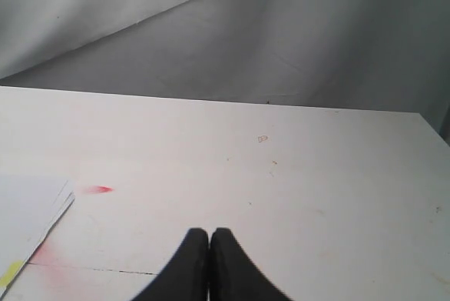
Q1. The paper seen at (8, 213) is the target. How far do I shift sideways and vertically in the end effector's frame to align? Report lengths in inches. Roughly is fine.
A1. 8 inches to the left / 4 inches down

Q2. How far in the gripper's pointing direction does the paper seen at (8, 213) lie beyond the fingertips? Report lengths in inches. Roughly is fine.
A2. 10 inches

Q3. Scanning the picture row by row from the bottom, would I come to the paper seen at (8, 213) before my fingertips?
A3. no

